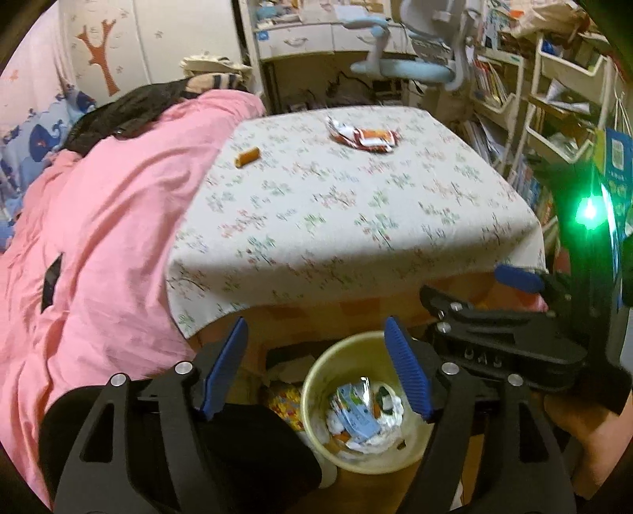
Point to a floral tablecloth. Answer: <336, 206>
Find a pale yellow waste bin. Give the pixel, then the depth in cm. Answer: <317, 380>, 33.4 cm
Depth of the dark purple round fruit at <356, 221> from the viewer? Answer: Not found.
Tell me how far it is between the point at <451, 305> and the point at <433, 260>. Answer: About 14.6 cm.
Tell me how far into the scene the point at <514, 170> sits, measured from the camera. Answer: About 68.5 cm.
